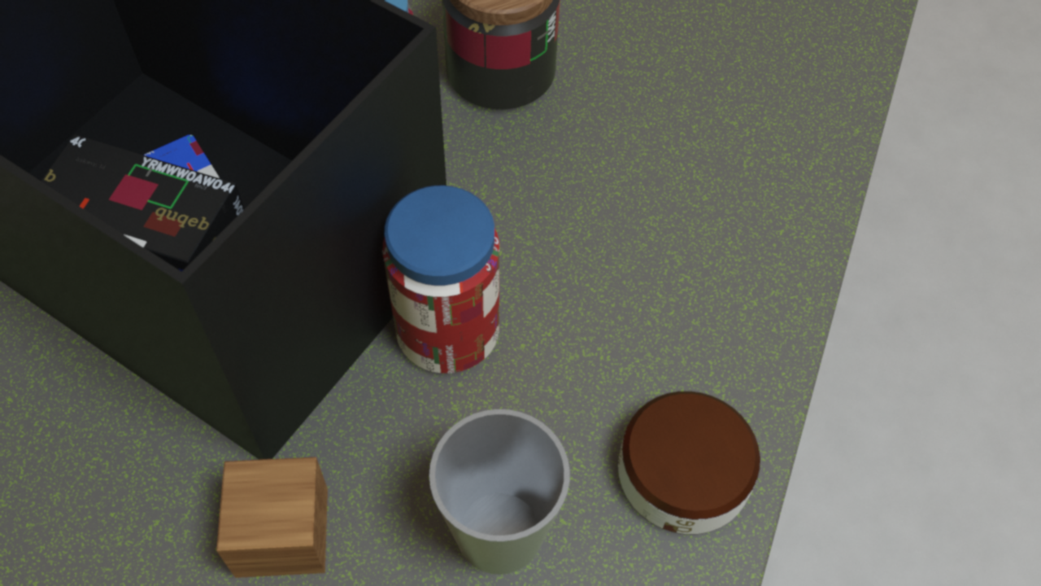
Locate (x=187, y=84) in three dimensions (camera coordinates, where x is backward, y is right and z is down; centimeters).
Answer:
(-83.4, -25.2, -15.8)

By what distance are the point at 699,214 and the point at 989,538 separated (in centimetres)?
79.9

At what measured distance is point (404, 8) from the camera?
0.762 metres

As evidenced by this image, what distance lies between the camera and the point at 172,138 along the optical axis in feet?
2.736

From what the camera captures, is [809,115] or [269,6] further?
[809,115]

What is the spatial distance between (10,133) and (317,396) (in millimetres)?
299

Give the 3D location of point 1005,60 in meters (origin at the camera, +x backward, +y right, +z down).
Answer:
(-1.778, 0.782, -0.374)

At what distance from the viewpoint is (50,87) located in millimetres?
791

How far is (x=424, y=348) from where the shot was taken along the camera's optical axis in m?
0.708

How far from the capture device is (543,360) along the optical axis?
745 millimetres

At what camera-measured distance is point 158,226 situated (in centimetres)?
70.3

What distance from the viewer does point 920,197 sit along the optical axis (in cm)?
163.3

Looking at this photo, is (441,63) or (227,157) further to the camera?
(441,63)

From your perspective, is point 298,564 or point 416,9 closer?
point 298,564

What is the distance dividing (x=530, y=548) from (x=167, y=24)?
44.9 centimetres

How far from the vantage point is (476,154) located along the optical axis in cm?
83.5

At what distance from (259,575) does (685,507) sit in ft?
0.848
